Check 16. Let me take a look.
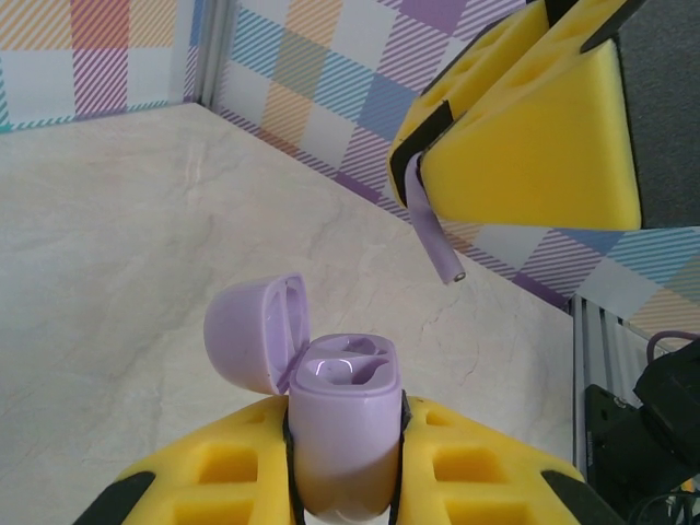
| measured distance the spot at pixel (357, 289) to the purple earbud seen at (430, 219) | 393 millimeters |
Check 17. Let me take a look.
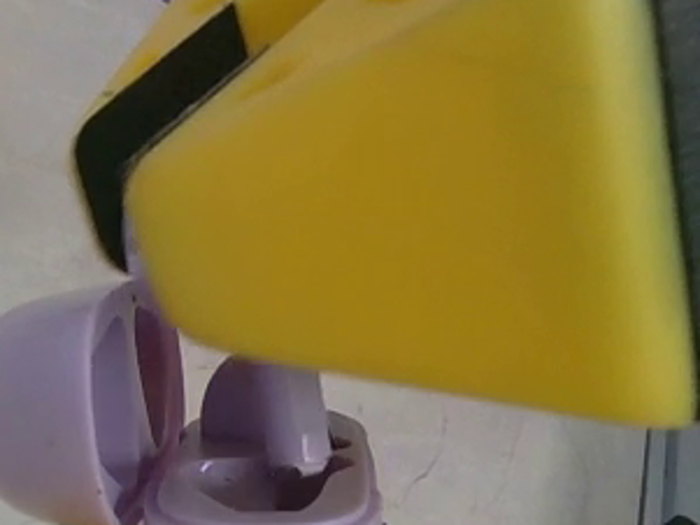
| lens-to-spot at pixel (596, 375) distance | 64 millimeters |
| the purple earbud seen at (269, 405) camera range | 79 millimeters |
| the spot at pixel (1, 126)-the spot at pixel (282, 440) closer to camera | the spot at pixel (282, 440) |
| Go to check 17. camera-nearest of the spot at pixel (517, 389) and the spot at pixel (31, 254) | the spot at pixel (517, 389) |
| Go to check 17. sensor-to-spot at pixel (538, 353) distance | 64 millimeters |
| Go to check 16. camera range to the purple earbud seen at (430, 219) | 105 millimeters |
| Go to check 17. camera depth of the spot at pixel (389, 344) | 67 millimeters |
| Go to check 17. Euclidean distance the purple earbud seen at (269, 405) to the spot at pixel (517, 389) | 23 millimeters |
